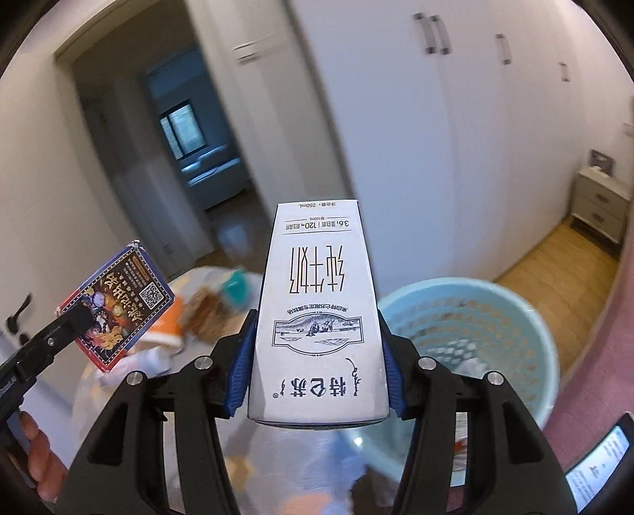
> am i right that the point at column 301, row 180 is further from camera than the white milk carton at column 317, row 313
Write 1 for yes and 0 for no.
1
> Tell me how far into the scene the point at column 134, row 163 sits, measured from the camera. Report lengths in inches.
Its depth is about 65.8 inches.
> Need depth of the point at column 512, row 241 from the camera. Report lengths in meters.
Close to 0.922 meters.
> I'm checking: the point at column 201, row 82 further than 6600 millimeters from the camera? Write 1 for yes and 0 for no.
0
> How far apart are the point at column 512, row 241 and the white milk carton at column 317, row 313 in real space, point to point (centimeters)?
Estimated: 127.5 centimeters.
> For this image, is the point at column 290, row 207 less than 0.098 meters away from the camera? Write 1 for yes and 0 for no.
0
